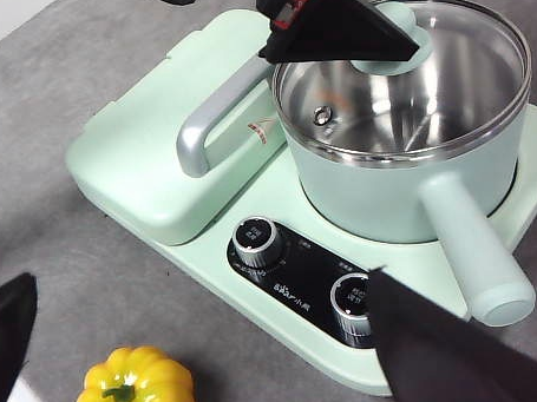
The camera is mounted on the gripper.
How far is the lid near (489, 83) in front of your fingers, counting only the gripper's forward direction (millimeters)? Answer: Roughly 225 millimeters.
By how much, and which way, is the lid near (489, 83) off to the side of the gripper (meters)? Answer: 0.180 meters right.
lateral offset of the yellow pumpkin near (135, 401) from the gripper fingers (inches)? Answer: 1.7 inches left.
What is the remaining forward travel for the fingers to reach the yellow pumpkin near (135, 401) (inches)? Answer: Roughly 6.7 inches.
